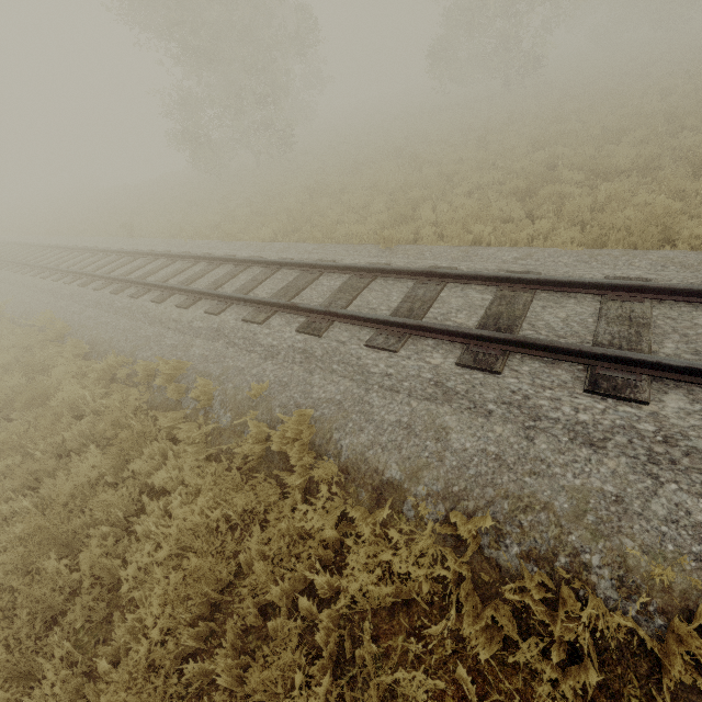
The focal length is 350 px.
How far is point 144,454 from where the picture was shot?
17.3 feet

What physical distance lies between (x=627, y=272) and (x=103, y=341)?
10034 millimetres

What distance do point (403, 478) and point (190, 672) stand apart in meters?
2.48

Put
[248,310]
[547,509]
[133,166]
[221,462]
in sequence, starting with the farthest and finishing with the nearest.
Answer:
[133,166]
[248,310]
[221,462]
[547,509]

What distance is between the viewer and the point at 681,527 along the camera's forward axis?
9.08 feet

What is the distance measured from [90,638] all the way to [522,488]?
4579 mm

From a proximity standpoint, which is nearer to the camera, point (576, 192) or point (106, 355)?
point (106, 355)

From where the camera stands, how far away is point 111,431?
5.43m

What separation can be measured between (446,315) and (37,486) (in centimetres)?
654

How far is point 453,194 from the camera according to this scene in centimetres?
1073

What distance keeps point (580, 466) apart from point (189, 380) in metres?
5.62

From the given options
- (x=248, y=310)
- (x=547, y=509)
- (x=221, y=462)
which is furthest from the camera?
(x=248, y=310)

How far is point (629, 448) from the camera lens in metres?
3.30

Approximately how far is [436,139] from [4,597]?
21582 mm

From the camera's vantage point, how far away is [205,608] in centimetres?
348

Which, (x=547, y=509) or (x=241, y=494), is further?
(x=241, y=494)

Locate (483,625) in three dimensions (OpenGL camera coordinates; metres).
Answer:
(1.01, -2.10, -2.68)

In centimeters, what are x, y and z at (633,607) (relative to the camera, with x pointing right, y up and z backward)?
(215, -195, -267)

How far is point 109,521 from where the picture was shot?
4.40 metres

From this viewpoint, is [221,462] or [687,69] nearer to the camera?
[221,462]

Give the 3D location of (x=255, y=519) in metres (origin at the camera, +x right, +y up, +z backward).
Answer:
(-1.15, -2.02, -4.21)

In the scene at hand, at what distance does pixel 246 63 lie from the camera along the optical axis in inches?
663
